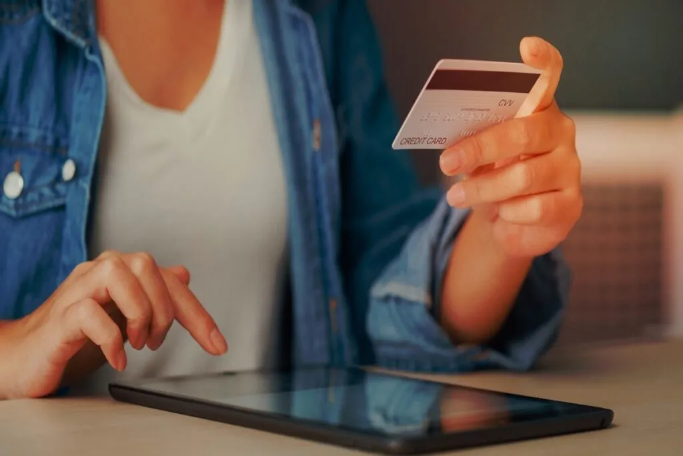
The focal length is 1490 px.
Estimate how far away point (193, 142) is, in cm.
113.4
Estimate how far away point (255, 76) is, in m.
1.180
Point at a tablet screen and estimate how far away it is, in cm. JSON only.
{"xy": [364, 399], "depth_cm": 80.4}
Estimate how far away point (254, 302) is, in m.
1.163
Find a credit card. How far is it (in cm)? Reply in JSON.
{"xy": [464, 101], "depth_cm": 83.1}
